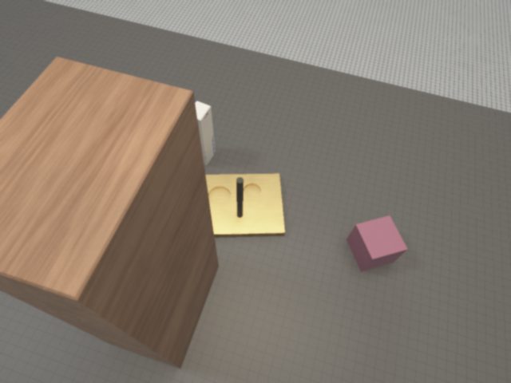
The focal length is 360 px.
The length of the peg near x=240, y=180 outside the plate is 6.8cm.
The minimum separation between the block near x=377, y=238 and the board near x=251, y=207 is 6.5cm.
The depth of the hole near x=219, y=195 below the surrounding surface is 0.4cm.
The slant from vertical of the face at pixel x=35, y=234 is 90°.
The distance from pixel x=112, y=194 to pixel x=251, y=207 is 26.0cm.
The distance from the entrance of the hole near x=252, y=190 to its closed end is 0.5cm.
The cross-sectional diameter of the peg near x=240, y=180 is 0.7cm.
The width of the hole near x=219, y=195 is 2.4cm.
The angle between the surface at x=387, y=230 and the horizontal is 0°.
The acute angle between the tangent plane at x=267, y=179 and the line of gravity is 90°.
